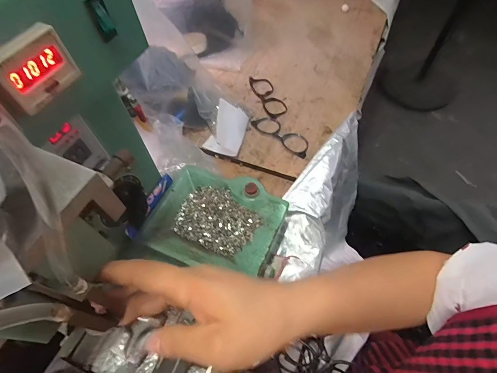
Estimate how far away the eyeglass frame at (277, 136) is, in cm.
70.8
